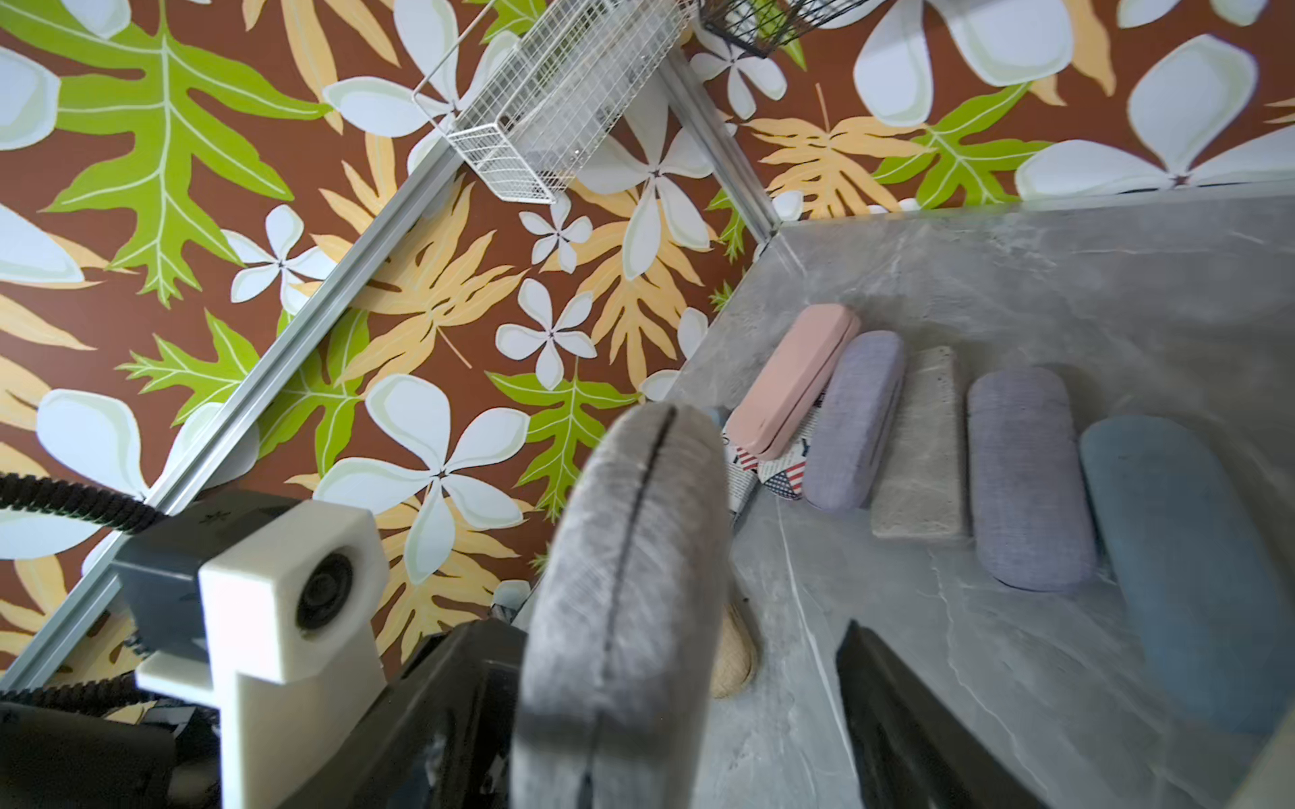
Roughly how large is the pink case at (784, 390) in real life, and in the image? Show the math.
Physical size ≈ 16.0 cm
Opposite edges: (746, 450), (839, 305)
Size in pixels = √((839 - 746)² + (450 - 305)²) = 172 px
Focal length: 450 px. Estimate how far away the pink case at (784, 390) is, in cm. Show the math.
Depth = focal length · physical size / size in pixels = 450 · 16.0 / 172 = 41.9 cm
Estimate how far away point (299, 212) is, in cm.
47.1
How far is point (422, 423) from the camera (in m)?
0.583
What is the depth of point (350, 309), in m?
0.513
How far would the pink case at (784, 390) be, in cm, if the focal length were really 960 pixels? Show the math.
Depth = focal length · physical size / size in pixels = 960 · 16.0 / 172 = 89.3 cm
